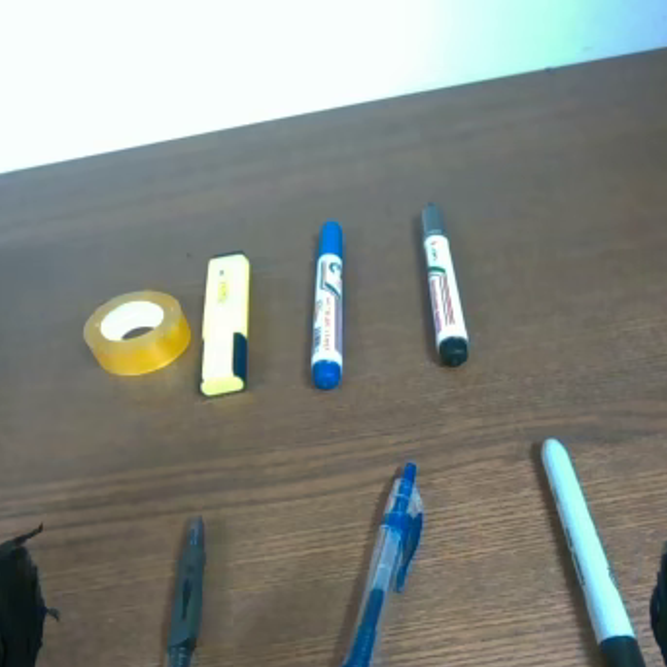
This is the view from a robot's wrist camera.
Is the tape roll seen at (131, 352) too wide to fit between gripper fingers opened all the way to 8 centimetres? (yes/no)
No.
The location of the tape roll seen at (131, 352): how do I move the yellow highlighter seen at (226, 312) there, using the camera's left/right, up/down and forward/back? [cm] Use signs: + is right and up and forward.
-5.0, -2.3, -1.4
